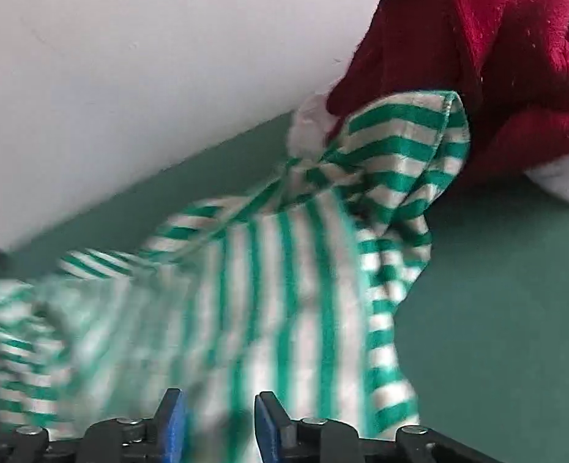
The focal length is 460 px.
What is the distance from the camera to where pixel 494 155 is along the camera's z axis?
233 millimetres

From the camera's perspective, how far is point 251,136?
453 mm

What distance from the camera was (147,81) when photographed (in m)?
0.423

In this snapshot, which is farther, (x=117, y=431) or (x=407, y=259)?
(x=407, y=259)

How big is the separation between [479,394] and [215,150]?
366 millimetres

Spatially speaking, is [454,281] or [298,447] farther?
[454,281]

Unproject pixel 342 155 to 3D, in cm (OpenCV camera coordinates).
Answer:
(3.4, -4.4, 25.9)

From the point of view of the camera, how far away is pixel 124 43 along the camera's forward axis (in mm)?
400

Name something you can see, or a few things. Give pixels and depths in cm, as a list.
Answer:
- dark red knit [517,67]: 21.8 cm

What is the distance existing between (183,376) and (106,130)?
1.119 ft

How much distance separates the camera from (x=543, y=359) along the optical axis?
6.40 inches

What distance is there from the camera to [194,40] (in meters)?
0.410

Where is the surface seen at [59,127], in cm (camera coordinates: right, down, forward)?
(-23.1, -11.7, 42.8)

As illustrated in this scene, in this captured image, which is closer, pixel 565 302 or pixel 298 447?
pixel 298 447

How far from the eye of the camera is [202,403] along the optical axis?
0.161 m

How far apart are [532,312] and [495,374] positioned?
0.038m

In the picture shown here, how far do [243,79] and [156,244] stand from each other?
0.227m

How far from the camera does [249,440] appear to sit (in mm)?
144
